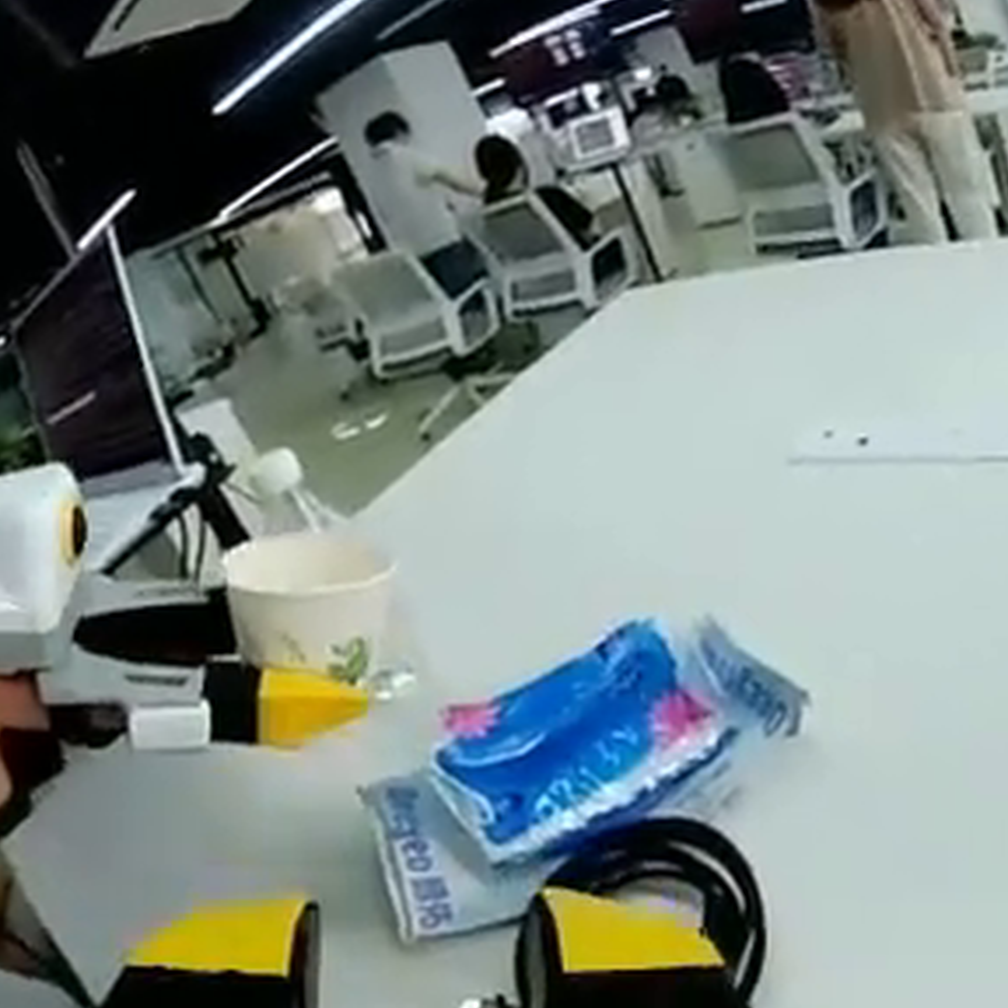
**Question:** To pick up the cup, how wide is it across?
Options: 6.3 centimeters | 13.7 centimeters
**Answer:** 6.3 centimeters

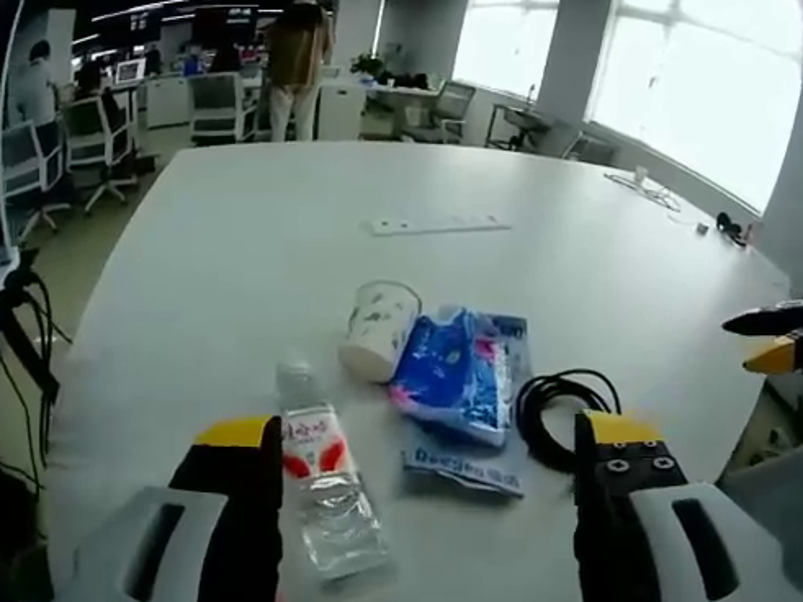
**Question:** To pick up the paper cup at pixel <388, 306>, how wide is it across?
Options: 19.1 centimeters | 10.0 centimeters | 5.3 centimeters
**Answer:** 5.3 centimeters

